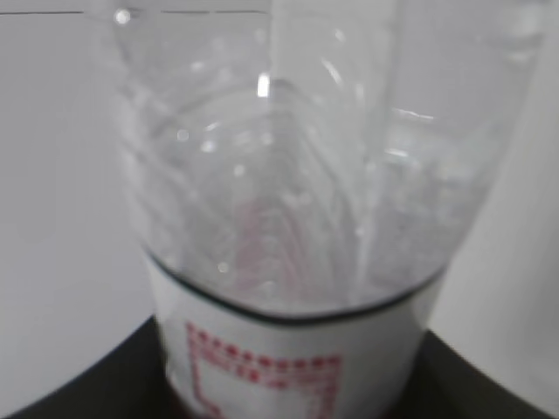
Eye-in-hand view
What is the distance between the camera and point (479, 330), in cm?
28.6 centimetres
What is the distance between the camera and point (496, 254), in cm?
26.5 centimetres
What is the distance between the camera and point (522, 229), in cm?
24.1 centimetres
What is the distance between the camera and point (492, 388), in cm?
7.5 centimetres
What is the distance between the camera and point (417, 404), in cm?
8.2 centimetres
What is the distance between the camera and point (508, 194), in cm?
25.1 centimetres
